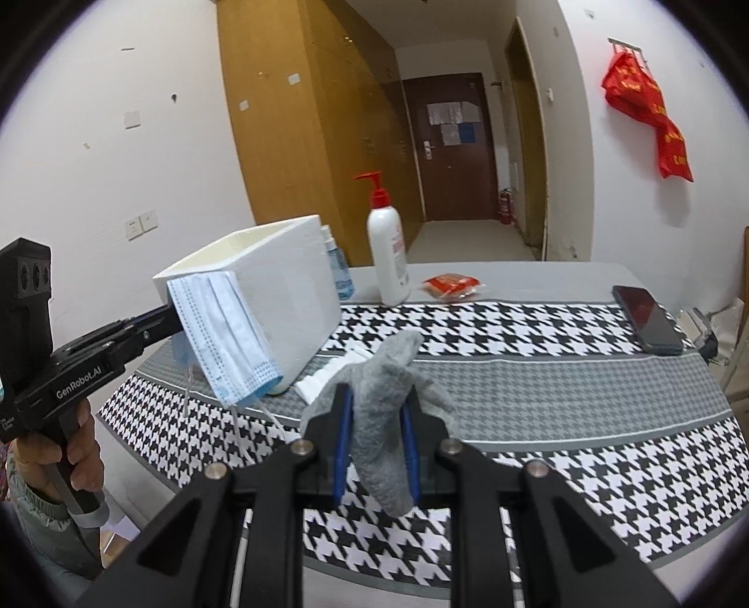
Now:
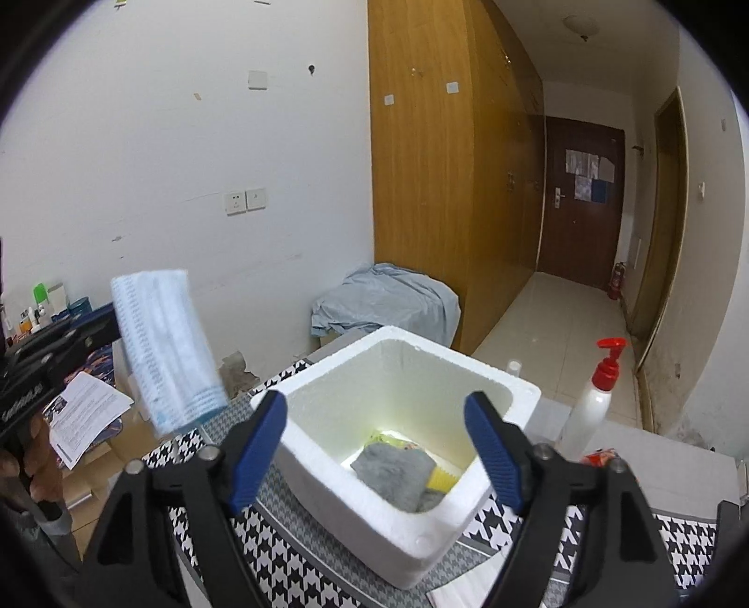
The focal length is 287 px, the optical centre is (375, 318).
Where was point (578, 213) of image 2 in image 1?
[451, 158]
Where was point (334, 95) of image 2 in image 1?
[196, 115]
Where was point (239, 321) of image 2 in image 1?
hidden
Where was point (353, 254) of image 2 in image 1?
hidden
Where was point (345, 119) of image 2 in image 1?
[209, 133]
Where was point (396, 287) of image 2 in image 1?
hidden
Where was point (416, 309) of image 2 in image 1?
hidden
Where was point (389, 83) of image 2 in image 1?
[242, 91]
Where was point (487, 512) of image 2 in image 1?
[340, 333]
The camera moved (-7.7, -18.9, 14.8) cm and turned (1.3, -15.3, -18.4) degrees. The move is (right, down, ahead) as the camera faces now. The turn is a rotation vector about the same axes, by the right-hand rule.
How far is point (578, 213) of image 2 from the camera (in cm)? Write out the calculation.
Match in image 1: (451, 158)
Lens distortion: too large to triangulate
Depth by eye ≈ 263.9 cm
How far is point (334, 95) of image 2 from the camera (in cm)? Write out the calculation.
Match in image 1: (196, 115)
Lens distortion: too large to triangulate
Depth by eye ≈ 106.3 cm
